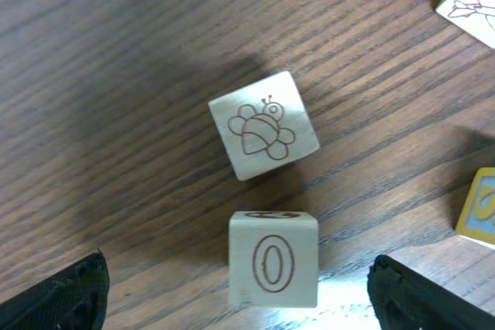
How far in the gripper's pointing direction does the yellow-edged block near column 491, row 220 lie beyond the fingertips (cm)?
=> Roughly 1.9 cm ahead of the tips.
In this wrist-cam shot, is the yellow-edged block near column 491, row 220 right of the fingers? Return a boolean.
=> True
